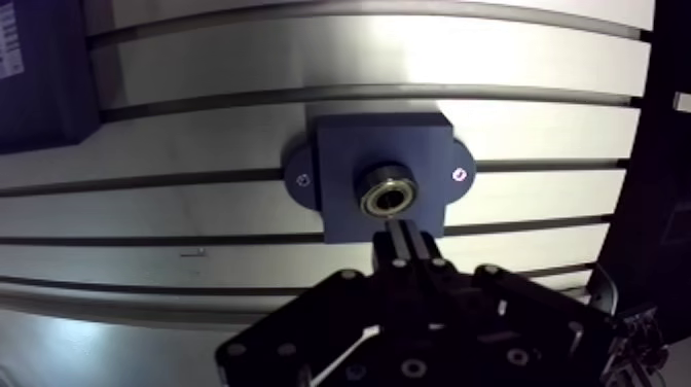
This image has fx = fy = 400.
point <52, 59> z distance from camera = 17.5cm
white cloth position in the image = not in frame
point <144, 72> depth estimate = 21.1cm
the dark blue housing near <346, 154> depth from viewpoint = 21.3cm
